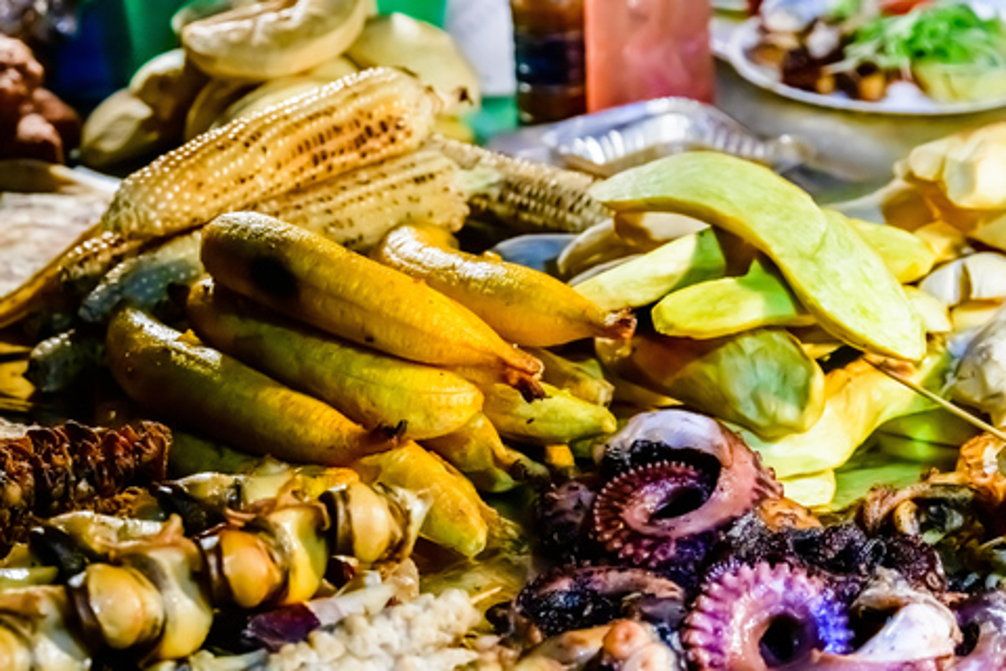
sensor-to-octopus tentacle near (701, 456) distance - 32.0 inches
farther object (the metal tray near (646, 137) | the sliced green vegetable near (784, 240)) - the metal tray
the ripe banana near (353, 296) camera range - 32.8 inches
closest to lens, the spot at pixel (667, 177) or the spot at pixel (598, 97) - the spot at pixel (667, 177)
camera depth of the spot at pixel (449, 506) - 31.8 inches
